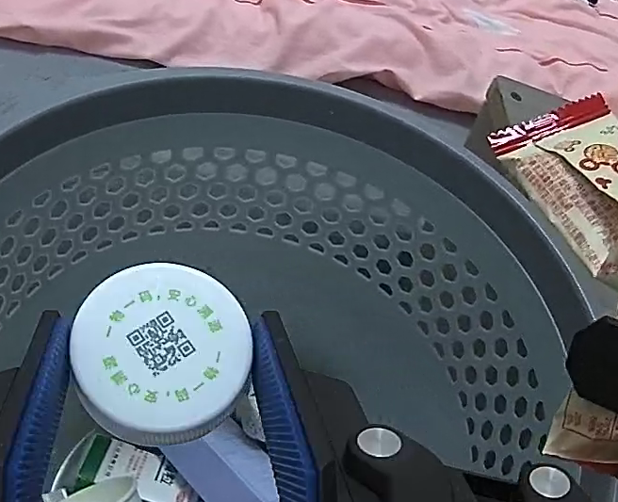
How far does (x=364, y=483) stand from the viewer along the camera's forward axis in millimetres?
79

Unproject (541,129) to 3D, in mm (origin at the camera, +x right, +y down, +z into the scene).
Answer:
(73, -35, 166)

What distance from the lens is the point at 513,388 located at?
0.775 ft

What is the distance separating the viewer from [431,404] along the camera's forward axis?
0.941ft

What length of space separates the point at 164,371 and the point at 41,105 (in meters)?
0.135

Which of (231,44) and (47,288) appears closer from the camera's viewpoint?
(47,288)

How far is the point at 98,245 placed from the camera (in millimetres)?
262

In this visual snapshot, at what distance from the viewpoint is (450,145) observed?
0.799ft

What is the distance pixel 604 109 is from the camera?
170mm

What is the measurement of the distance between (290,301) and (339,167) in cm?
8.9

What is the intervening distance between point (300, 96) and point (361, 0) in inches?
13.76

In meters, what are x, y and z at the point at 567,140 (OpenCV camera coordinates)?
(0.079, -0.030, 0.159)

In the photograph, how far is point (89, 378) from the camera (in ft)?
0.351

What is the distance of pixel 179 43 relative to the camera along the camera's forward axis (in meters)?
0.480

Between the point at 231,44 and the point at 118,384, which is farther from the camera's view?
the point at 231,44

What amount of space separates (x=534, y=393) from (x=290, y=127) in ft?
0.513

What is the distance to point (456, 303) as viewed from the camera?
26.8 cm

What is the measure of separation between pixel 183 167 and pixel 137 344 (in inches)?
6.23

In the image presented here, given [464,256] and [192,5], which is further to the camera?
[192,5]

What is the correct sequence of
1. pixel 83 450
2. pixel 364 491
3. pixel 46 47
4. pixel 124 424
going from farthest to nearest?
pixel 46 47 > pixel 83 450 > pixel 124 424 > pixel 364 491

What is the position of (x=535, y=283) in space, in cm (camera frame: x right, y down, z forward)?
(9.5, 1.5, 22.8)

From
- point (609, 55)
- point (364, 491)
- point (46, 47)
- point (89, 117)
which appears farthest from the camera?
point (609, 55)

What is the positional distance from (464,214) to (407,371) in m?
0.094
